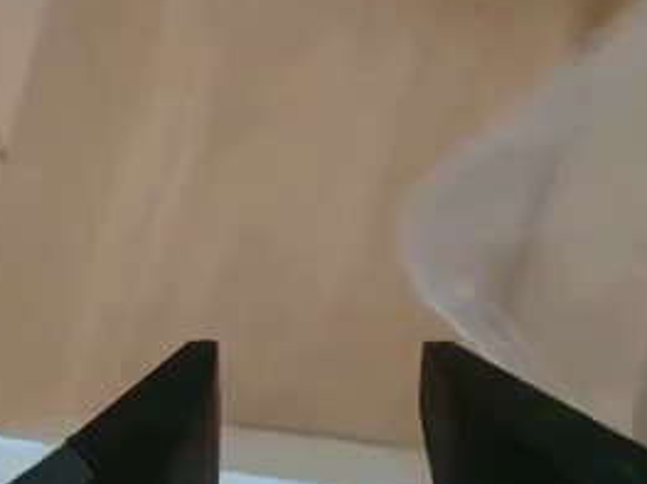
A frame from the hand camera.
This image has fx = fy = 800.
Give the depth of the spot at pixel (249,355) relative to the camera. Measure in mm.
~276 mm
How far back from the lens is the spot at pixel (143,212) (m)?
~0.284 m
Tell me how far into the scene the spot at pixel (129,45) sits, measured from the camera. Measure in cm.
~28.8 cm
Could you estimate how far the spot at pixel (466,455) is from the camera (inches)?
~3.5 in
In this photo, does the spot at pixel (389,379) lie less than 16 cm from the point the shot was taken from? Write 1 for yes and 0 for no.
0
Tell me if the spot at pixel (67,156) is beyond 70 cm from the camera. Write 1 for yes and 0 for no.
0
